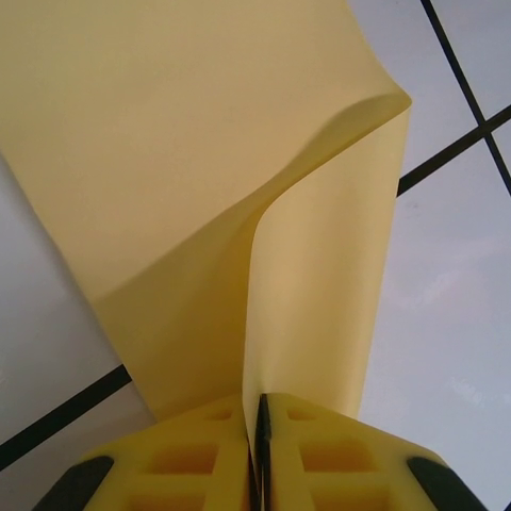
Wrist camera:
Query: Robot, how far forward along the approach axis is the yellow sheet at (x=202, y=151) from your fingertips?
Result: Roughly 27 millimeters.
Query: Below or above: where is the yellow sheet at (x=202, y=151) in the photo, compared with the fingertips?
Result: The yellow sheet at (x=202, y=151) appears above the fingertips in the photo.
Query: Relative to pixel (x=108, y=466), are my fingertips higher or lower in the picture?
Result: The fingertips are higher in the picture.
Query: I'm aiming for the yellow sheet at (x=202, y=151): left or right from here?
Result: Left, no doubt.
